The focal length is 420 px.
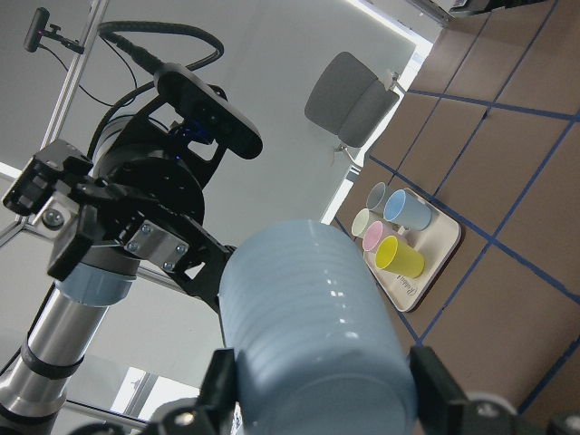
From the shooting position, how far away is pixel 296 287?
0.151 meters

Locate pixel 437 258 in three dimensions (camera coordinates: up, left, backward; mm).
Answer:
(-85, -299, -866)

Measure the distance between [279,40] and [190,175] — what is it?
7.077 feet

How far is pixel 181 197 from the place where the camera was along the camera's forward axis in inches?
11.15

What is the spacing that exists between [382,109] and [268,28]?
748 mm

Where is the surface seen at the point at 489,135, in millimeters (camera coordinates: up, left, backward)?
(172, -415, -883)

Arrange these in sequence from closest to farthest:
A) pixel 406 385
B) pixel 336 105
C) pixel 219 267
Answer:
pixel 406 385
pixel 219 267
pixel 336 105

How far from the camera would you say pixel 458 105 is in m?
1.044

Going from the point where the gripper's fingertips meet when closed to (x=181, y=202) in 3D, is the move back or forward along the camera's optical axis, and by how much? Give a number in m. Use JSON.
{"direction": "forward", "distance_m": 0.124}

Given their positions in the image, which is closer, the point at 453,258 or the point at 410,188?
the point at 453,258

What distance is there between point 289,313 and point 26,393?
0.452 m

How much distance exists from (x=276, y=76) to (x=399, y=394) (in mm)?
2333

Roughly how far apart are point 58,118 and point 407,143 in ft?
3.391

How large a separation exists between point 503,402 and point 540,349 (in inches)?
3.71

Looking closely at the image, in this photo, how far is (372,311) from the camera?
0.472ft

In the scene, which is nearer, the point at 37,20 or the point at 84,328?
the point at 84,328

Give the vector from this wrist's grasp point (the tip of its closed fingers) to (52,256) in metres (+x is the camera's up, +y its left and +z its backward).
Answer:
(0.041, 0.116, -0.022)

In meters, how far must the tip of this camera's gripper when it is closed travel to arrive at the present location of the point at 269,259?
0.047

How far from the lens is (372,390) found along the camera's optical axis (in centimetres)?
12.7

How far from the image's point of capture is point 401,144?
123.4 centimetres

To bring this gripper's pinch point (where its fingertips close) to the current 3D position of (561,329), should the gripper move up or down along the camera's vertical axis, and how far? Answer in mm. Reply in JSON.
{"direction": "down", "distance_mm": 94}

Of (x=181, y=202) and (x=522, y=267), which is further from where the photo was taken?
(x=522, y=267)

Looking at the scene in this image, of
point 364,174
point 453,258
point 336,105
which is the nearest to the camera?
point 453,258

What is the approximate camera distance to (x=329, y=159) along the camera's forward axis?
2.542 meters

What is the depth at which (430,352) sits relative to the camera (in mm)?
148

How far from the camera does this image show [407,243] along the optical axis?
3.224 feet

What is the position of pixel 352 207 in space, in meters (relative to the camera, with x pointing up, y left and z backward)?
(0.034, -0.199, -1.371)
